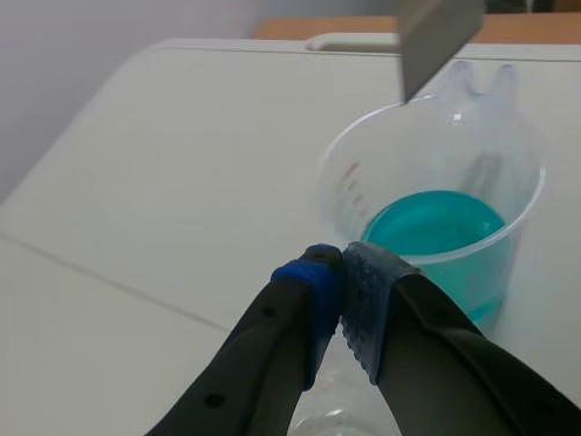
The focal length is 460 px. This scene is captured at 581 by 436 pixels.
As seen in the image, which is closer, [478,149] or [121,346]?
[478,149]

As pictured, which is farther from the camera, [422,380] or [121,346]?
[121,346]

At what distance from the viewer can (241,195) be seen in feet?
1.14

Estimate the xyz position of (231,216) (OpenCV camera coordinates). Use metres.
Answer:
(-0.043, -0.001, 0.338)

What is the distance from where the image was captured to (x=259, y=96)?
41.3 cm

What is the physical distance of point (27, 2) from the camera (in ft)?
1.81

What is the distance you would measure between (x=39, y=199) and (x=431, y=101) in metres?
0.37

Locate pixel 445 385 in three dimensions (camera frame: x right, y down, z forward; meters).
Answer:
(0.027, 0.029, 0.078)

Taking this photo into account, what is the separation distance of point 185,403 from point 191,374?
0.723 ft

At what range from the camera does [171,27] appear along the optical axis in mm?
696

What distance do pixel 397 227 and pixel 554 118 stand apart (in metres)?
0.13

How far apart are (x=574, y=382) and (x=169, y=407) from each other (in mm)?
215

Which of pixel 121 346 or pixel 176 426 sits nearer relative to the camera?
pixel 176 426

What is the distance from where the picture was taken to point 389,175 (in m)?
0.25

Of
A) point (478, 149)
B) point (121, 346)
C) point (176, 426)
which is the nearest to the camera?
point (176, 426)

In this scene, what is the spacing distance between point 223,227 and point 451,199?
0.526ft

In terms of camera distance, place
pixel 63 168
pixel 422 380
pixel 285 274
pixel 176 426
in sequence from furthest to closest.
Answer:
pixel 63 168 > pixel 285 274 > pixel 422 380 > pixel 176 426

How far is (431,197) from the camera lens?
25.8 centimetres

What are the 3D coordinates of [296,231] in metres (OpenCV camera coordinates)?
(0.004, 0.009, 0.310)

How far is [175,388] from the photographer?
27.1cm

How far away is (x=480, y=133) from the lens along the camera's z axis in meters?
0.25

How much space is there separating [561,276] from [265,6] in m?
0.71

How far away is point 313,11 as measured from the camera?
35.20 inches
